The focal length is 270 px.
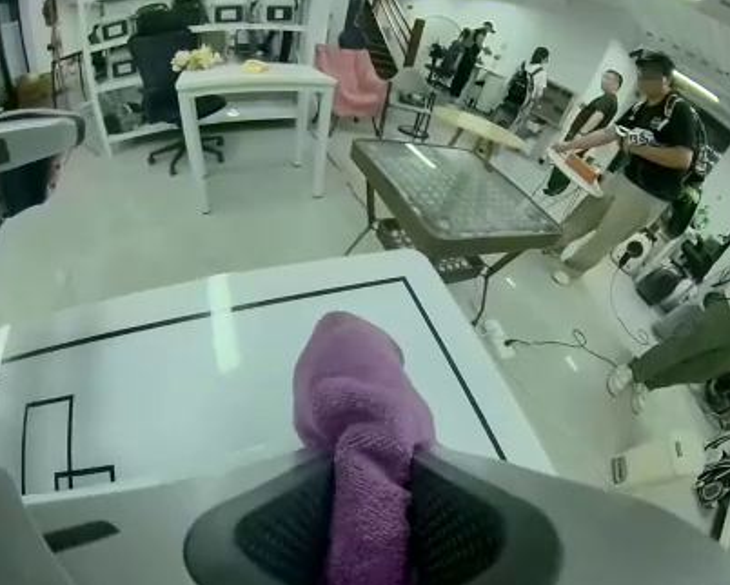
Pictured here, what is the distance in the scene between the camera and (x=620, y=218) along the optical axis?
144.3 centimetres

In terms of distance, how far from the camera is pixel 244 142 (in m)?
2.316

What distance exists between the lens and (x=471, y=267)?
43.28 inches

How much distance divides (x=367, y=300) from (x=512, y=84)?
415.0cm

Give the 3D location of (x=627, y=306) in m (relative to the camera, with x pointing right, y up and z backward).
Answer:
(2.343, -0.088, -1.875)

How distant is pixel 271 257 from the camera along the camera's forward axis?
57.65 inches

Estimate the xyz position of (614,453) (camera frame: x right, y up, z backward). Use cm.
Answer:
(133.3, -84.3, -100.1)

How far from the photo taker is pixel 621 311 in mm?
1797

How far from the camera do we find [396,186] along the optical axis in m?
0.787

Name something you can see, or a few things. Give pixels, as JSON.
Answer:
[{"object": "cloth", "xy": [360, 424]}]

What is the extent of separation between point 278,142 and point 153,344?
8.902 ft

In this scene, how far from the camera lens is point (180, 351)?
22.8cm

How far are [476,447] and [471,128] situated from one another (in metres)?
1.649

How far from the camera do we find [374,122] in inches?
115.90

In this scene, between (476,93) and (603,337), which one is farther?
(476,93)

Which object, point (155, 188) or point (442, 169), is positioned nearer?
point (442, 169)

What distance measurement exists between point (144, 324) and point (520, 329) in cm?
162.9

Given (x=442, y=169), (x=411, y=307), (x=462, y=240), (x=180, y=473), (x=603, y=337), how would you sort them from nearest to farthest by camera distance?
(x=180, y=473) → (x=411, y=307) → (x=462, y=240) → (x=442, y=169) → (x=603, y=337)
